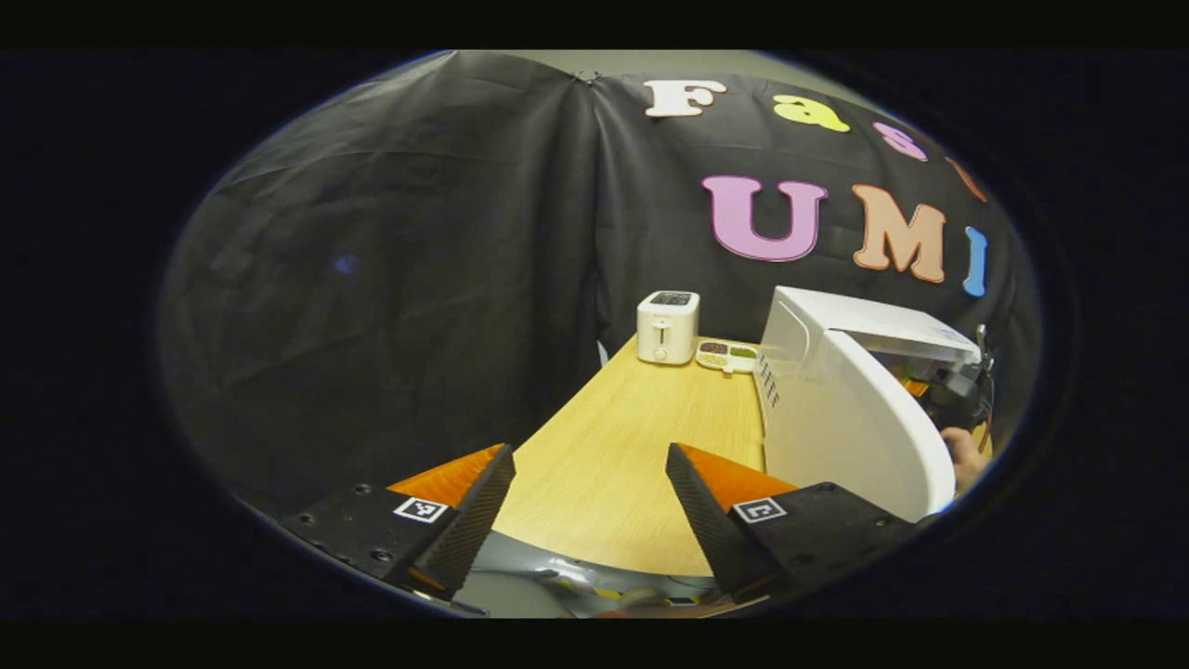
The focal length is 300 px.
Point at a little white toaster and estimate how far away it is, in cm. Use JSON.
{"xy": [666, 312], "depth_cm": 58.2}
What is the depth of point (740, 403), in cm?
48.6
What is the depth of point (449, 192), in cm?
40.9
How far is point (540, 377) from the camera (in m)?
0.705
